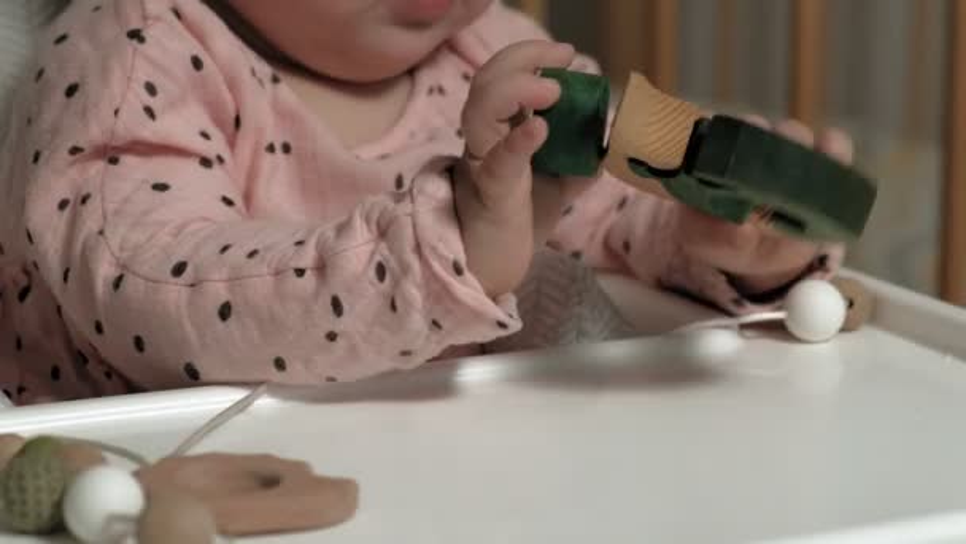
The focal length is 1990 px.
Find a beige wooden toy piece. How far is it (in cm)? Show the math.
Pixel: (256, 492)
Edge pixels: (139, 473), (356, 508)
Span in the image = √((356 − 139)² + (508 − 473)²) = 220 px
True span ≈ 6.4 cm
Distance from the camera = focal length × true span ÷ span in the image = 1990 × 6.4 ÷ 220 = 57.9 cm
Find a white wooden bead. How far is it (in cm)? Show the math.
Pixel: (814, 310)
Edge pixels: (812, 342), (817, 280)
Span in the image = √((817 − 812)² + (342 − 280)²) = 62 px
True span ≈ 2.3 cm
Distance from the camera = focal length × true span ÷ span in the image = 1990 × 2.3 ÷ 62 = 73.8 cm
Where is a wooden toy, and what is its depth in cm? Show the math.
Pixel: (703, 161)
Edge pixels: (537, 113), (871, 209)
Span in the image = √((871 − 537)² + (209 − 113)²) = 348 px
True span ≈ 11.1 cm
Distance from the camera = focal length × true span ÷ span in the image = 1990 × 11.1 ÷ 348 = 63.5 cm
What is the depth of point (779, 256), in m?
0.731
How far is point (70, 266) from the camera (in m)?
0.716
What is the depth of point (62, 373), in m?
0.788
